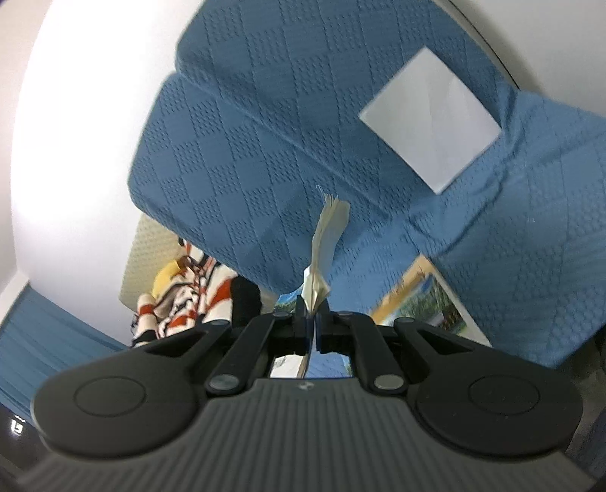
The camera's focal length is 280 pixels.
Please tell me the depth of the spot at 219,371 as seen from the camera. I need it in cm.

about 6.0 cm

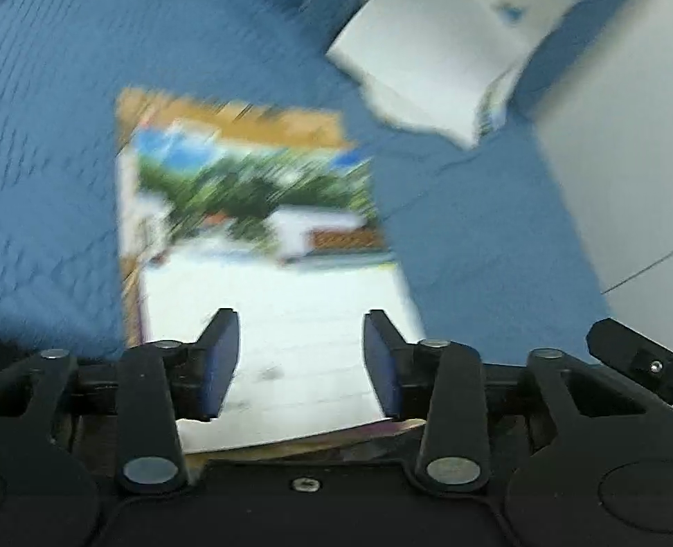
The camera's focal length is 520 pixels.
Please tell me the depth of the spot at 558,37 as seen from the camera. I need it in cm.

about 58.1 cm

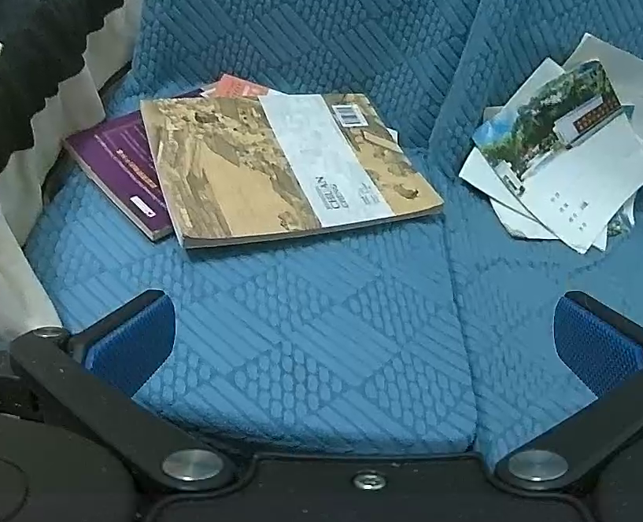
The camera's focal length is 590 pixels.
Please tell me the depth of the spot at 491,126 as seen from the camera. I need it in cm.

about 65.6 cm

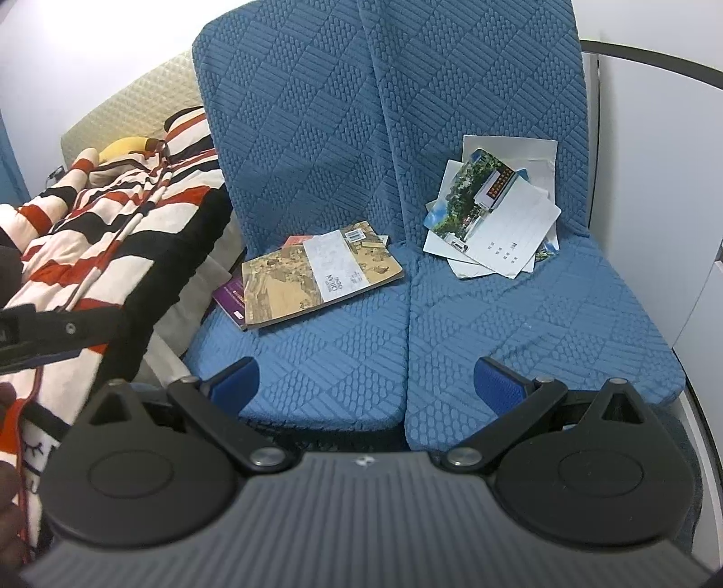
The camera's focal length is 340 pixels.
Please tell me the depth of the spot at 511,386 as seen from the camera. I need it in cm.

about 9.9 cm

